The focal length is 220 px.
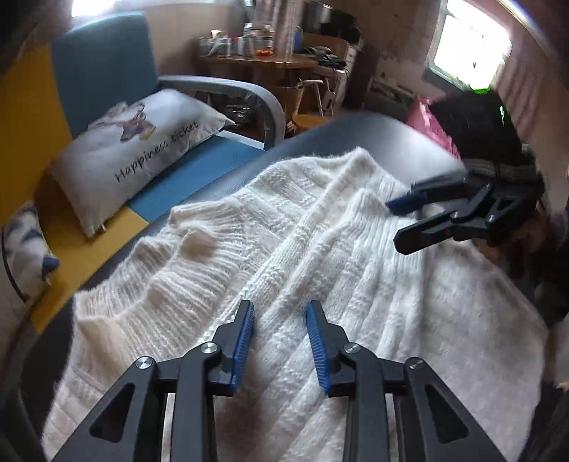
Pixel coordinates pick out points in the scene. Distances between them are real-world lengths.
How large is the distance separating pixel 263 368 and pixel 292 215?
0.384 feet

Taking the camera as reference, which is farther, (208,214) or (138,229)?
(138,229)

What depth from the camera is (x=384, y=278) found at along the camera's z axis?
0.137 meters

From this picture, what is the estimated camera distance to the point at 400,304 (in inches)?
4.93

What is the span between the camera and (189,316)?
0.115 meters

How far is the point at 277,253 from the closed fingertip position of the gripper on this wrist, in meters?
0.035

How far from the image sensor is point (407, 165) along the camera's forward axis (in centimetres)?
30.7

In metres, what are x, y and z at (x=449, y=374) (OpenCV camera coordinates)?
(0.133, 0.100, 0.112)

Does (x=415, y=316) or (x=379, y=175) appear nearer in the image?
(x=415, y=316)

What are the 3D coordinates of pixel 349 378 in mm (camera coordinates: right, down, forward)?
(24, 45, 63)

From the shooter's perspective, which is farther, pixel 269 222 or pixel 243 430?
pixel 269 222

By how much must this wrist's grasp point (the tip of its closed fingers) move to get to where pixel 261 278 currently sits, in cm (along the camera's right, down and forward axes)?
(-1.2, -1.6, 0.2)

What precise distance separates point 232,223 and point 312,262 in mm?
67

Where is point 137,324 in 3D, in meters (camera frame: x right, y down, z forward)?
(-0.089, 0.047, 0.107)

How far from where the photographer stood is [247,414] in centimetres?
8.2

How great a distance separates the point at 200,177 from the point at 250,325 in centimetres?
47.9

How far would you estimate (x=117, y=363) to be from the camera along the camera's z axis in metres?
0.088

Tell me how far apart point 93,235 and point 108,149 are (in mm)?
210

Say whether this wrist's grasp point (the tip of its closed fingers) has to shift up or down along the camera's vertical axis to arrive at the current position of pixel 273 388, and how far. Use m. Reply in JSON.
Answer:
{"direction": "down", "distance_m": 0.036}

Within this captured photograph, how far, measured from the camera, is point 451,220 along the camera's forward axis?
0.112 metres

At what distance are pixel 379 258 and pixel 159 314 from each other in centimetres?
15.2

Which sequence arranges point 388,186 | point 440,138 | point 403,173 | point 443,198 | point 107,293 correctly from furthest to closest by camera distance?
1. point 440,138
2. point 403,173
3. point 388,186
4. point 443,198
5. point 107,293

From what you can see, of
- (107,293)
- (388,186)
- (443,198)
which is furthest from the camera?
(388,186)

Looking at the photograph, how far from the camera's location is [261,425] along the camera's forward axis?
0.262 feet

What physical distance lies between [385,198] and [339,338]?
0.168 metres

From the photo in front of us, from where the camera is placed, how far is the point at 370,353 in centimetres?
7.1

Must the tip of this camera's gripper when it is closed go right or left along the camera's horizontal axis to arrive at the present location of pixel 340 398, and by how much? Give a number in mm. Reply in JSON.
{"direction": "right", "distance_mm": 30}
